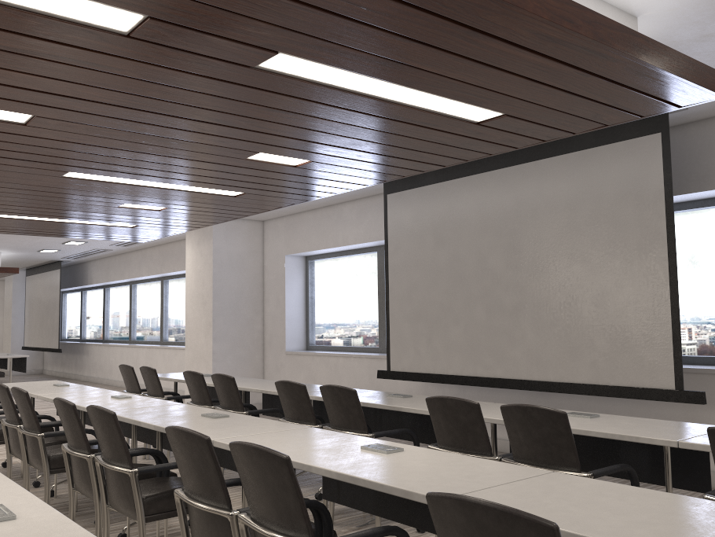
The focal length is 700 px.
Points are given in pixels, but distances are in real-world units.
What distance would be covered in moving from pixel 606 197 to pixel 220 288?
6.31 meters

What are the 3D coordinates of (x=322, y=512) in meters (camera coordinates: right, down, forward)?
(-0.14, 0.96, 2.75)

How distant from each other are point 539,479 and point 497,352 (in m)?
4.05

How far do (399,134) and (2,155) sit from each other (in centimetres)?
262

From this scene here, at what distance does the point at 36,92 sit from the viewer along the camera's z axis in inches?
133

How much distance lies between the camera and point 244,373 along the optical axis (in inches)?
414

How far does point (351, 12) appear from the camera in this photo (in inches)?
100

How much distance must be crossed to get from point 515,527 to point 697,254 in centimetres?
533

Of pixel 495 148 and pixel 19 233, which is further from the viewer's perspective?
pixel 19 233

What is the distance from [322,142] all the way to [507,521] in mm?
3242

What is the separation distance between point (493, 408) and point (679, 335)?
172cm

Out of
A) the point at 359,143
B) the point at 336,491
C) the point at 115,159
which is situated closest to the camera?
the point at 336,491

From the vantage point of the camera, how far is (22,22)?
259 cm

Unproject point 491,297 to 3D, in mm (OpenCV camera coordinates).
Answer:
(1246, 270, 6478)

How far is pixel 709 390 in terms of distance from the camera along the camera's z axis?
553 cm

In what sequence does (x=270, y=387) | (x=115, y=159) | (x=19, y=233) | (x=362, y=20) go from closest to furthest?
(x=362, y=20) → (x=115, y=159) → (x=270, y=387) → (x=19, y=233)

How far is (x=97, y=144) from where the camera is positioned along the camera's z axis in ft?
14.3

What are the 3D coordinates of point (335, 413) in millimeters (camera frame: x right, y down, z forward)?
(-145, 940, 4518)

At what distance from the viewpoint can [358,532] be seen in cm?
228

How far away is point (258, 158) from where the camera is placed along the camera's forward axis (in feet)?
15.8

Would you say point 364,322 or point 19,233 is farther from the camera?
point 364,322

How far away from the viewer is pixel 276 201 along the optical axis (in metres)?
6.50

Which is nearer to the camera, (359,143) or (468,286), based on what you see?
(359,143)
